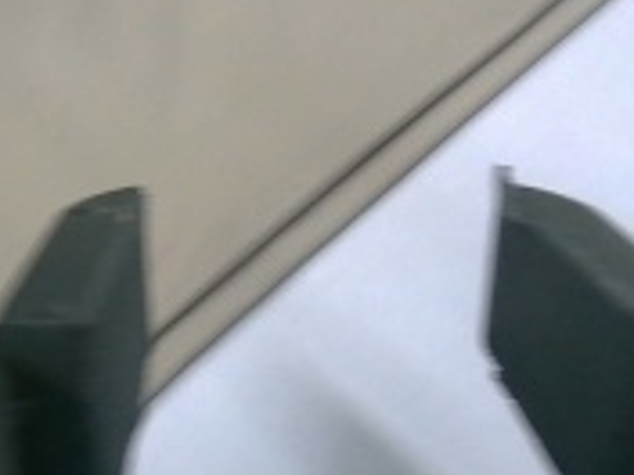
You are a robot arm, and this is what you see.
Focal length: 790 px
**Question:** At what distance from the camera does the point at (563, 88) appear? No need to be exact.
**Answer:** Maybe 19 centimeters.

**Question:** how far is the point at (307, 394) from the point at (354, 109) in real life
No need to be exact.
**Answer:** I'd say 7 centimeters.

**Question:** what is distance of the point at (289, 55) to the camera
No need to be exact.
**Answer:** 19 centimeters.

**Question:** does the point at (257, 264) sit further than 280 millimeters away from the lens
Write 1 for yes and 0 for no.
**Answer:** 0

